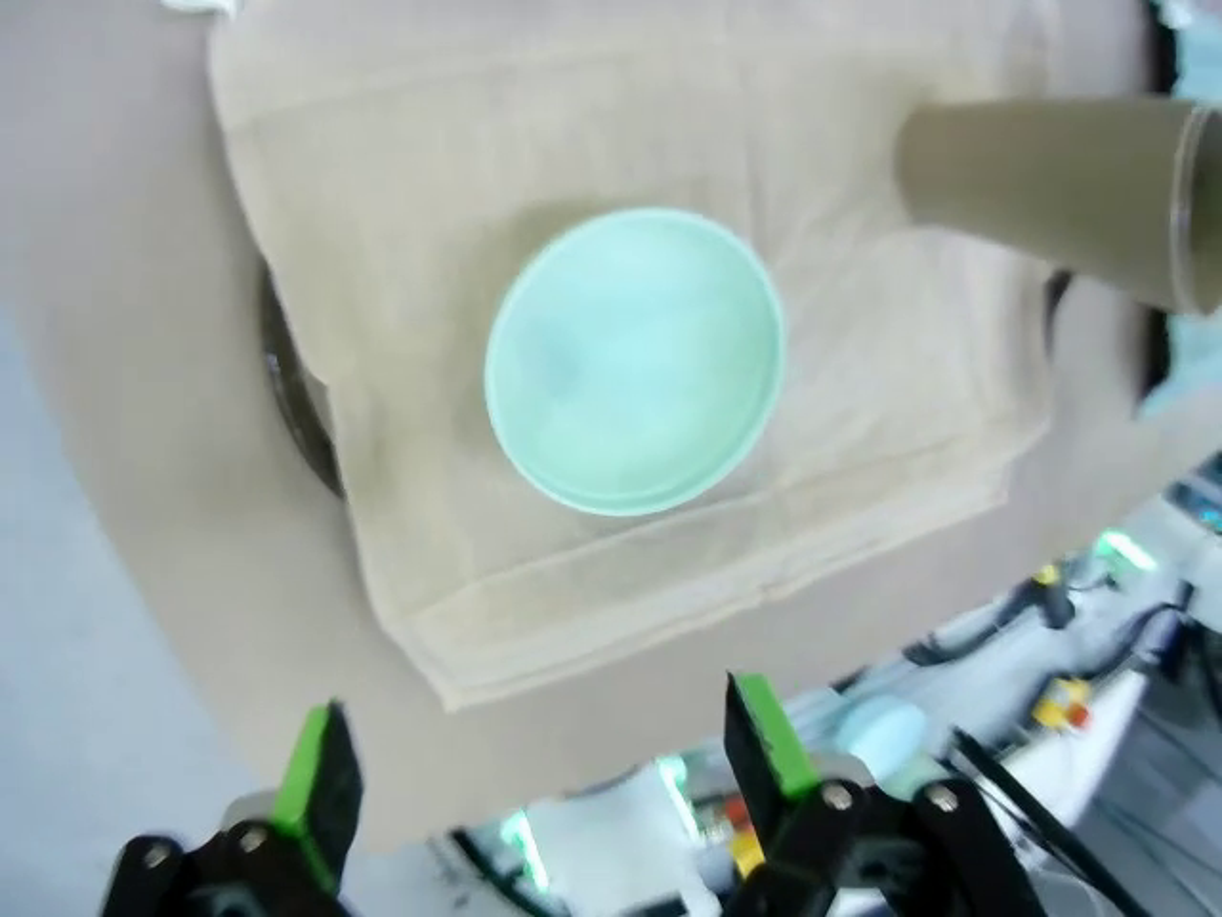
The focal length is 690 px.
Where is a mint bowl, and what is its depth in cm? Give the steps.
Location: (636, 360)
Edges: (633, 209), (633, 516)
Apparent size = 516 − 209 = 307 px
Actual size ≈ 11.6 cm
Depth = focal length × actual size ÷ apparent size = 690 × 11.6 ÷ 307 = 26.1 cm
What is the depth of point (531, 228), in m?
0.260
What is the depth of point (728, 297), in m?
0.252
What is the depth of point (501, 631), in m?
0.312
